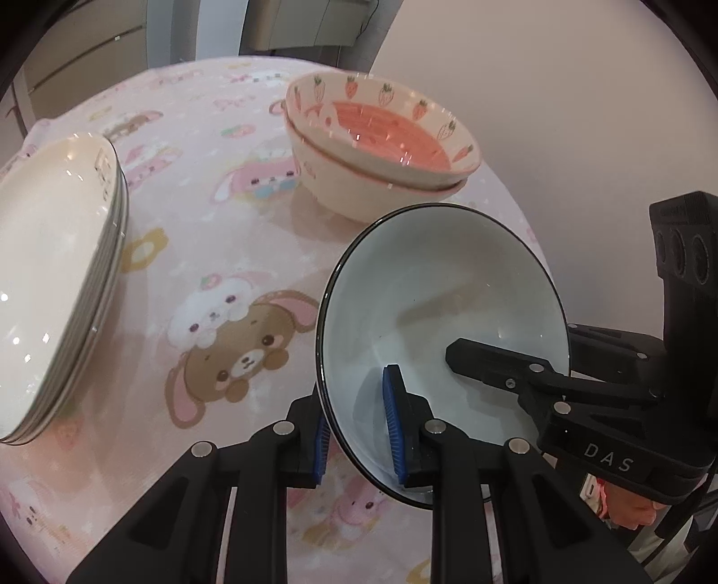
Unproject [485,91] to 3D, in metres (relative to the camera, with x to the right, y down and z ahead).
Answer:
(0.206, -0.345, 0.315)

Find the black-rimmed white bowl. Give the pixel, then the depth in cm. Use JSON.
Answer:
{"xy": [449, 315], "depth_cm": 13.6}

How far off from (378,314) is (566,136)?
42.7 centimetres

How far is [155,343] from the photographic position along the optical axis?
0.369 ft

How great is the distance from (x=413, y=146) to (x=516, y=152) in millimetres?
305

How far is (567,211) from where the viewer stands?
343 millimetres

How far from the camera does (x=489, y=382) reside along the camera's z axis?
115 mm

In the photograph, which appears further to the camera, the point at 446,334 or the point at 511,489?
the point at 446,334

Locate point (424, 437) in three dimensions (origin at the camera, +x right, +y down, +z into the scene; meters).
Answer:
(0.019, 0.039, 0.072)

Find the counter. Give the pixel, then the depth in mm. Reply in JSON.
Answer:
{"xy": [216, 216], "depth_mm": 151}

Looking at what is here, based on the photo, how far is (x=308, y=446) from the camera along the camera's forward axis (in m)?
0.07

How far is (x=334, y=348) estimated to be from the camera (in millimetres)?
98

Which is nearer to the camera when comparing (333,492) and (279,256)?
(333,492)

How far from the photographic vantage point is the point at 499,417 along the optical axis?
117 millimetres

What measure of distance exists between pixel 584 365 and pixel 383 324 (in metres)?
0.12

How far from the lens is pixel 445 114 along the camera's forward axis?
6.30 inches

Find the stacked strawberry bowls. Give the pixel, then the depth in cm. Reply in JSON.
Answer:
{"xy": [382, 144], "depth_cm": 19.0}

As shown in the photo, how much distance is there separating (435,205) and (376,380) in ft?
0.26

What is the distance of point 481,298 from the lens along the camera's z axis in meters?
0.13

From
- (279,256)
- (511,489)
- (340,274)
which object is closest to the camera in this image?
(511,489)
